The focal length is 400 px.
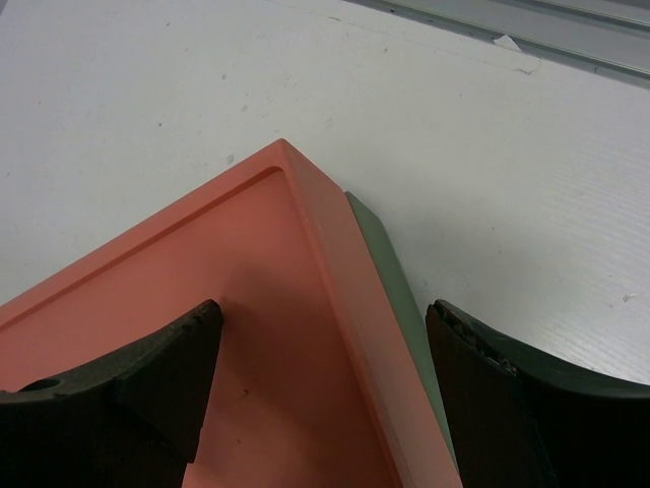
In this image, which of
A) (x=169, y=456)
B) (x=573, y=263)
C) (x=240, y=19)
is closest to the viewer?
(x=169, y=456)

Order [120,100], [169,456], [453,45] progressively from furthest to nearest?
1. [120,100]
2. [453,45]
3. [169,456]

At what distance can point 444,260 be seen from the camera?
26.2cm

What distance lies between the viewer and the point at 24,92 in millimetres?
479

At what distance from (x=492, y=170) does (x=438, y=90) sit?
0.070 meters

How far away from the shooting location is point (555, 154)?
9.66 inches

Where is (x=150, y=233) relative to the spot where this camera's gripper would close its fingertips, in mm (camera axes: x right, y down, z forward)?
(-71, -29, 14)

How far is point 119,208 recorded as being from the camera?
0.387m

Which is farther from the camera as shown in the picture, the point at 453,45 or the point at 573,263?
the point at 453,45

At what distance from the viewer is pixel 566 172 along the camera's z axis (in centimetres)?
24.1

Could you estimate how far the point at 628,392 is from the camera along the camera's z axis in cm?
6.1

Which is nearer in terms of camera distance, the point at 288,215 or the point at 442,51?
the point at 288,215

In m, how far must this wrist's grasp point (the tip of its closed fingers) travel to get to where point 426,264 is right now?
0.135

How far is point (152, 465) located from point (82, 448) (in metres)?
0.030

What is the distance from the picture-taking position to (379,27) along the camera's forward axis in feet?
1.002

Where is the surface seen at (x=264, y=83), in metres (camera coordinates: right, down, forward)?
(-0.056, -0.139, 0.340)

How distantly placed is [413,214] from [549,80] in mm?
120

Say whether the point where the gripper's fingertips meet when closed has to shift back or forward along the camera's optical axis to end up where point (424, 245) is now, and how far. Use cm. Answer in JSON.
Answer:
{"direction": "forward", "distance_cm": 12.0}

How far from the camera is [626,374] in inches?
8.49

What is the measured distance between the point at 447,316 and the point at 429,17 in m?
0.258

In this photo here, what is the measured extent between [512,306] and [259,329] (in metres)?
0.170

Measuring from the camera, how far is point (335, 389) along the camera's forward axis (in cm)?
13.0

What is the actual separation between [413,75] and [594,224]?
15.6cm

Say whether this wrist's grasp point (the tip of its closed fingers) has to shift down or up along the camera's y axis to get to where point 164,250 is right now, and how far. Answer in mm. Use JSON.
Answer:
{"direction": "up", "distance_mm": 22}

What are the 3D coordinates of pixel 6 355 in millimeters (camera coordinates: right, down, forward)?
(-158, 53, 193)

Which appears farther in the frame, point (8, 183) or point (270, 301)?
point (8, 183)

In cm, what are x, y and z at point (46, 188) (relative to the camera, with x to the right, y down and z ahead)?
(-31.4, -6.4, 43.6)
